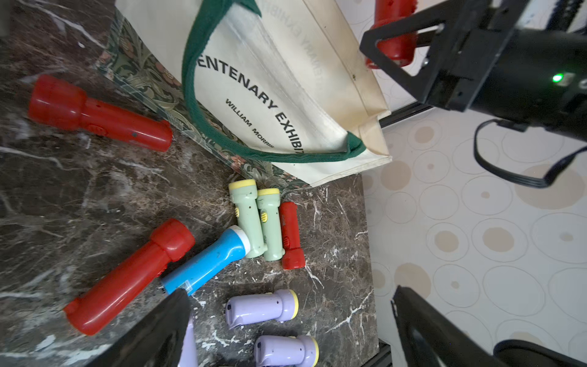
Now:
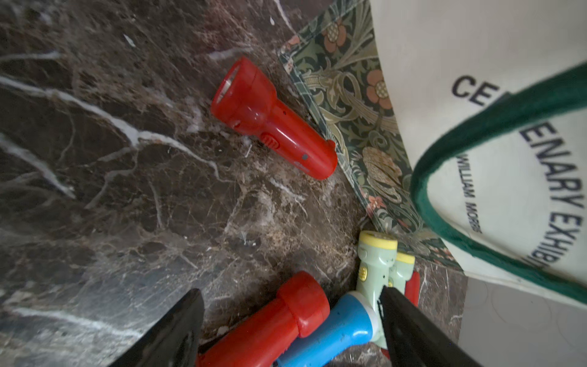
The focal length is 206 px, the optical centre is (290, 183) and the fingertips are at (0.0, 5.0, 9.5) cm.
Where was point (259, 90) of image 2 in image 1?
[62, 93]
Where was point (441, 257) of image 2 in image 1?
[291, 180]
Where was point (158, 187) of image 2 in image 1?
[0, 184]
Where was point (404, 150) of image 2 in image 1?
[207, 110]
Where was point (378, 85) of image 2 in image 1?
[165, 72]
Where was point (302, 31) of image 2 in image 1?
[107, 47]
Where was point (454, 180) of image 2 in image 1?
[237, 118]
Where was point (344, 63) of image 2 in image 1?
[142, 63]
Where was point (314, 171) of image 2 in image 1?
[152, 144]
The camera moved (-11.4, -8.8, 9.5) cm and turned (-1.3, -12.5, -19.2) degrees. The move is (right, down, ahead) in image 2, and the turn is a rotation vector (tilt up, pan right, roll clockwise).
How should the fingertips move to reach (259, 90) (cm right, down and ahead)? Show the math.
Same point in image 1: (62, 93)
Lens distortion: small
With the camera's turn undone = (62, 93) rotated by (1.3, 12.5, 19.2) degrees = (175, 50)
Parallax in x = 175 − 259 = -84 px
Pixels from centre = 175 − 290 = -115 px
Depth = (focal length × move right − pixels from centre × move ahead) ÷ parallax = (206 × (-11.4) − (-115) × 9.5) ÷ (-84) = (-2348.4 − (-1092.5)) ÷ (-84) = -1255.9 ÷ (-84) = 15.0 cm
Right of the camera ≈ -2.2 cm
Down from the camera ≈ -6.4 cm
From the fingertips = (right, down, depth) − fingertips = (-2.2, -6.4, 15.0) − (0.0, 5.0, 9.5) = (-2.2, -11.4, 5.5) cm
Between the fingers? no
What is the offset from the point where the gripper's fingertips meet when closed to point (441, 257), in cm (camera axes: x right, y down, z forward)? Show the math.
Same point in image 1: (291, 180)
Lens distortion: small
With the camera's turn undone = (291, 180) rotated by (1.3, 12.5, 19.2) degrees = (338, 183)
Parallax in x = 338 − 441 = -103 px
Pixels from centre = 338 − 290 = 48 px
Depth = (focal length × move right − pixels from centre × move ahead) ÷ parallax = (206 × (-11.4) − 48 × 9.5) ÷ (-103) = (-2348.4 − 456) ÷ (-103) = -2804.4 ÷ (-103) = 27.2 cm
Right of the camera ≈ 20.0 cm
Down from the camera ≈ 9.2 cm
From the fingertips = (right, down, depth) − fingertips = (20.0, 9.2, 27.2) − (0.0, 5.0, 9.5) = (20.0, 4.2, 17.7) cm
Between the fingers? no
